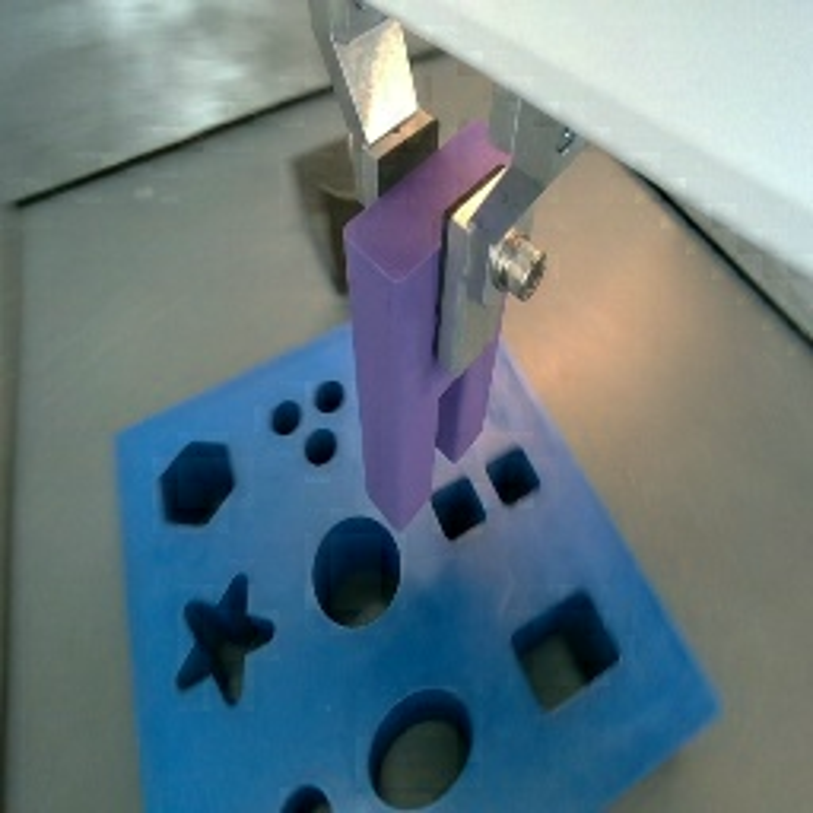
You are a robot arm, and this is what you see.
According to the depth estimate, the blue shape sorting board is 9 inches from the camera.
